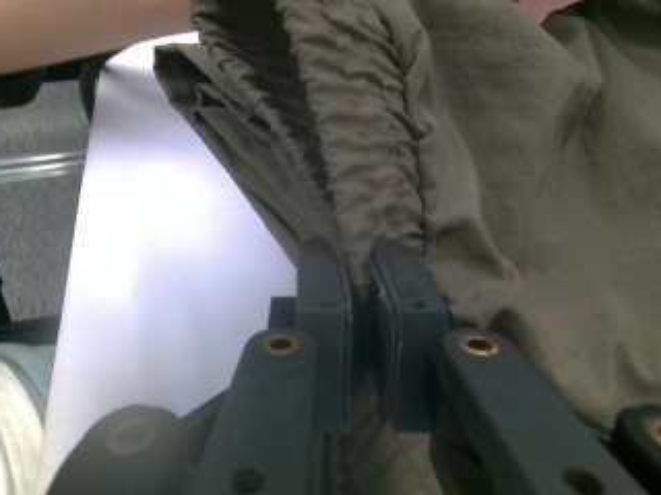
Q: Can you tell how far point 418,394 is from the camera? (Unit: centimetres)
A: The depth is 7.9 centimetres.
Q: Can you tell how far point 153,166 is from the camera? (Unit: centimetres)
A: The depth is 25.2 centimetres.
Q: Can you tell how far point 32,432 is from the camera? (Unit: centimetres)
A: The depth is 26.8 centimetres.
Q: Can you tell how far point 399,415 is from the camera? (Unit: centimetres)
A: The depth is 7.9 centimetres.
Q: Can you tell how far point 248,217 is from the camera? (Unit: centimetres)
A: The depth is 23.8 centimetres.
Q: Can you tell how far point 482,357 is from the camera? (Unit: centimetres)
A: The depth is 6.8 centimetres.
